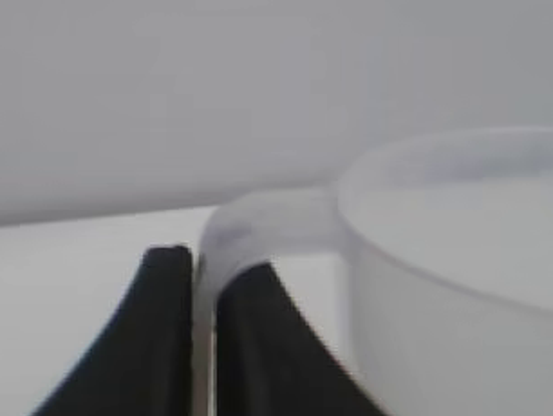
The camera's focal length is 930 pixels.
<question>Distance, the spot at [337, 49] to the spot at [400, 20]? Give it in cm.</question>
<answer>I'd say 3.0 centimeters.</answer>
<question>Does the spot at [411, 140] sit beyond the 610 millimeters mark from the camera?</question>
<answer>No.</answer>
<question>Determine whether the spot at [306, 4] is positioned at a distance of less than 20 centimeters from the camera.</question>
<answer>No.</answer>
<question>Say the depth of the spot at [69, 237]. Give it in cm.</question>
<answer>It's roughly 41.1 centimeters from the lens.</answer>
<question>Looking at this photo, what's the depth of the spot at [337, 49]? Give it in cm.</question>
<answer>I'd say 40.6 centimeters.</answer>
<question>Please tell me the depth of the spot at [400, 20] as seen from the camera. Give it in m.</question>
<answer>The depth is 0.404 meters.</answer>
